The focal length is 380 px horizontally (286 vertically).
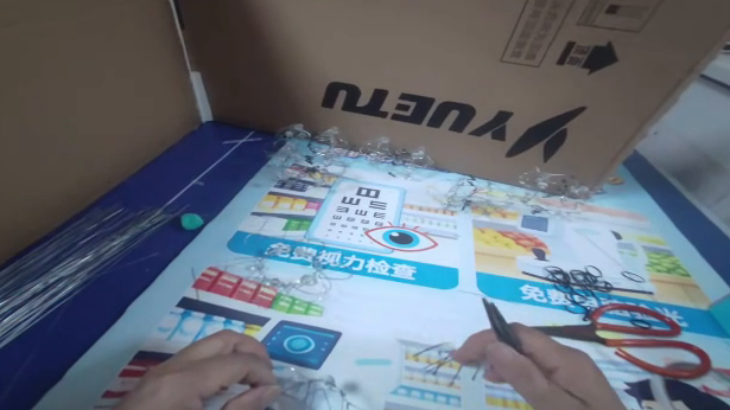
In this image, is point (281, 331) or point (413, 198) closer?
point (281, 331)

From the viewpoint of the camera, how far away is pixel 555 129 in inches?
19.90

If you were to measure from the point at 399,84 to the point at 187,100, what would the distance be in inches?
13.51

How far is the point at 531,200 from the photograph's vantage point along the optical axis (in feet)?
1.75

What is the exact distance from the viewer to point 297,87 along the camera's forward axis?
565 millimetres

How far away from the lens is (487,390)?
0.30m

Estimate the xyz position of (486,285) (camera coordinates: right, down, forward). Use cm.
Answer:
(12.6, 11.2, 39.7)

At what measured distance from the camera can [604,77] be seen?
1.430ft

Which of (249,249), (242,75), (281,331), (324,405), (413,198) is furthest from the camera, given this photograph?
(242,75)

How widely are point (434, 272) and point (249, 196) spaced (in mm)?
265

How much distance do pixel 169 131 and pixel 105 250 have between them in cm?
27.7

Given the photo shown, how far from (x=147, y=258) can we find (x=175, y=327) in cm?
11.2

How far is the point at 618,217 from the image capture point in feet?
1.76

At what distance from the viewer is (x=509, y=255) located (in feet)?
1.45

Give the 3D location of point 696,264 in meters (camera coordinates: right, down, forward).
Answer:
(0.405, 0.097, 0.470)

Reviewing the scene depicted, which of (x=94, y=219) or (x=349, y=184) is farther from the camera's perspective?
(x=349, y=184)

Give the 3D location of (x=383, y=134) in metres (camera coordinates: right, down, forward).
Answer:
(0.027, -0.143, 0.567)

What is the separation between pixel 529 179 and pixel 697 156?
461mm

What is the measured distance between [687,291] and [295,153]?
1.720 feet

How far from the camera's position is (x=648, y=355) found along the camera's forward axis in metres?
0.34

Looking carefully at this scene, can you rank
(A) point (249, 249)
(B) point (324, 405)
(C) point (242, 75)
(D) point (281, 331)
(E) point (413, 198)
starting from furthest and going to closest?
(C) point (242, 75)
(E) point (413, 198)
(A) point (249, 249)
(D) point (281, 331)
(B) point (324, 405)

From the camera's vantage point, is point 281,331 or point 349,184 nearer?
point 281,331

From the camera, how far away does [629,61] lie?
1.362 feet
